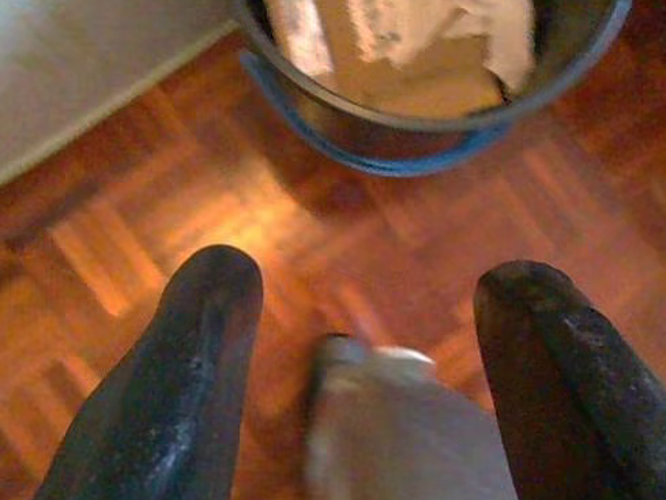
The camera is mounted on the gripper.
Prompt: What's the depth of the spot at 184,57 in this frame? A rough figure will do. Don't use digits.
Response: Six hundred forty-one millimetres.

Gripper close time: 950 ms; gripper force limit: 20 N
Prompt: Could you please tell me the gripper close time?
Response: 950 ms

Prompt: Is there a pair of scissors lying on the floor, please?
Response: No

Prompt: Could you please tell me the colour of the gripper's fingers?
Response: Black

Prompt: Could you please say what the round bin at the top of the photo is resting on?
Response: The bin is on the wooden parquet floor.

